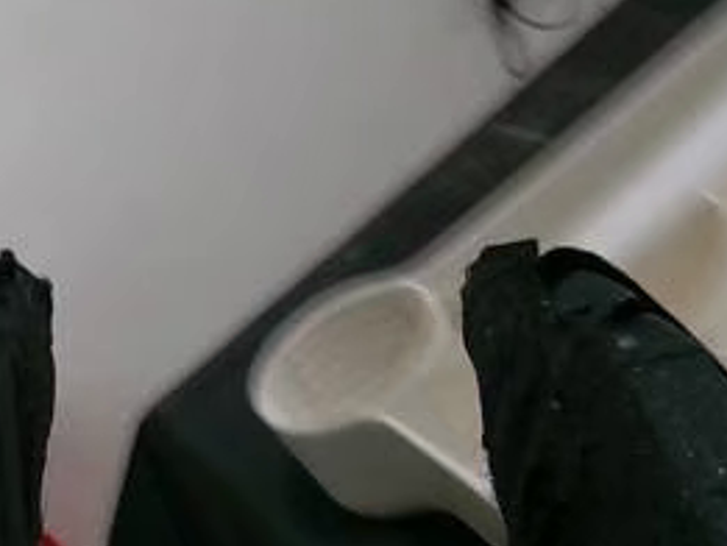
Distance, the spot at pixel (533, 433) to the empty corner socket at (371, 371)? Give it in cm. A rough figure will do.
About 22 cm, straight-line.

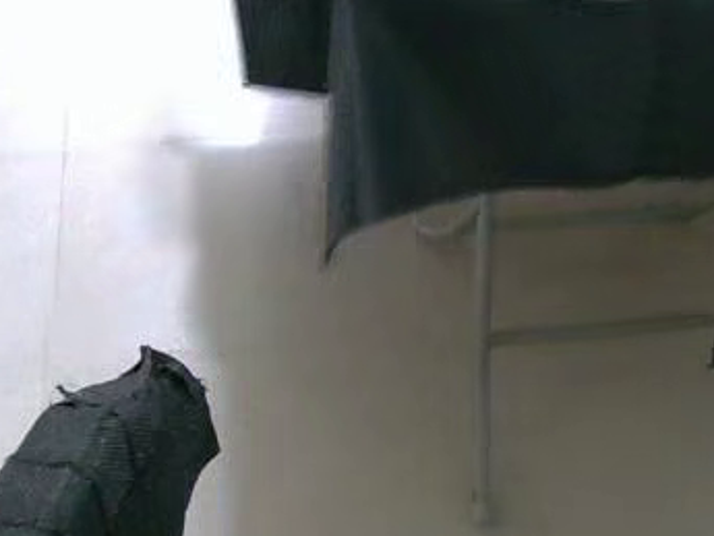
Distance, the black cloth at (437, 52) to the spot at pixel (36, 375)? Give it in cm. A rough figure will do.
About 91 cm, straight-line.

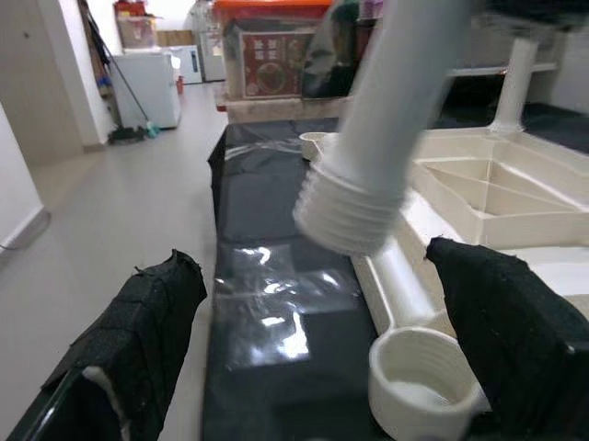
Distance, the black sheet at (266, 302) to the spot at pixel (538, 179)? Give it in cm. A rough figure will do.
About 40 cm, straight-line.

